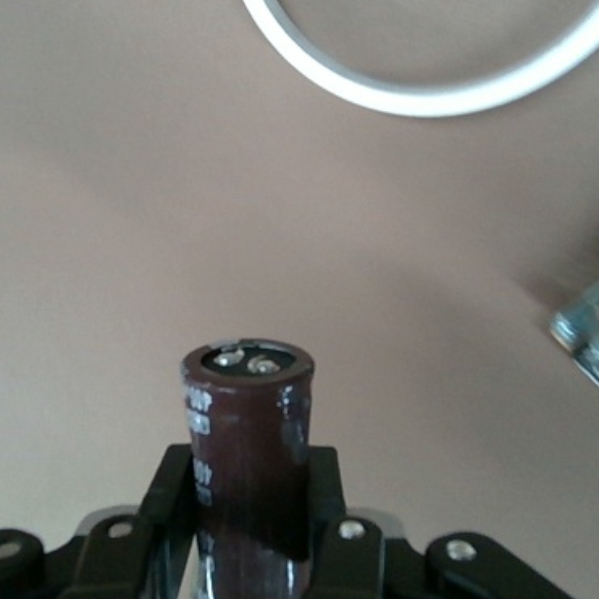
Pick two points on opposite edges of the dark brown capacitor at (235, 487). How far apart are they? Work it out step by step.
Physical size ≈ 2.6 cm
Opposite edges: (194, 487), (309, 487)
Size in the image = 309 - 194 = 115 px
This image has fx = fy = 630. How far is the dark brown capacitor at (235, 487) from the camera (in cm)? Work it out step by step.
Distance = focal length * physical size / size in the image = 630 * 2.6 / 115 = 14.2 cm
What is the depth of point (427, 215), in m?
0.28
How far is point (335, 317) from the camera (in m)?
0.32
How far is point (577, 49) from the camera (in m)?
0.22
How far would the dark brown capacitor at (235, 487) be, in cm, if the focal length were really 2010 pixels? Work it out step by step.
Distance = focal length * physical size / size in the image = 2010 * 2.6 / 115 = 45.4 cm
